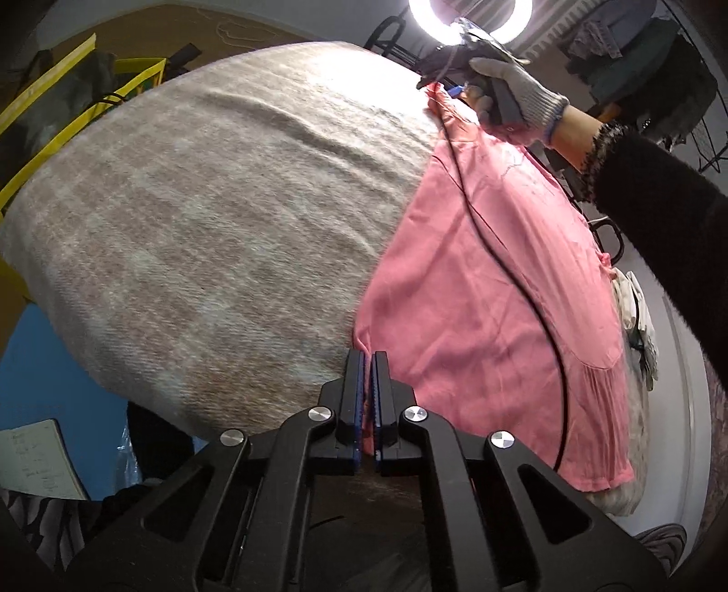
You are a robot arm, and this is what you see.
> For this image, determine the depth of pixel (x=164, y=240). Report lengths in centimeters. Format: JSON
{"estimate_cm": 10.6}
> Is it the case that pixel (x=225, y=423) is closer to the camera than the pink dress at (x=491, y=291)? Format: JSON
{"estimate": true}
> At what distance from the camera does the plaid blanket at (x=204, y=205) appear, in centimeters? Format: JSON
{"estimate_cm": 12.4}
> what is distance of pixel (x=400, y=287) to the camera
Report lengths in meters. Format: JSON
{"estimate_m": 0.146}
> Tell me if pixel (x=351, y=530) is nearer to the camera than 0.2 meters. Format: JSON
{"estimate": true}
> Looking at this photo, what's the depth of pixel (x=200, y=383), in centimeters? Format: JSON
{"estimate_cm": 8.9}
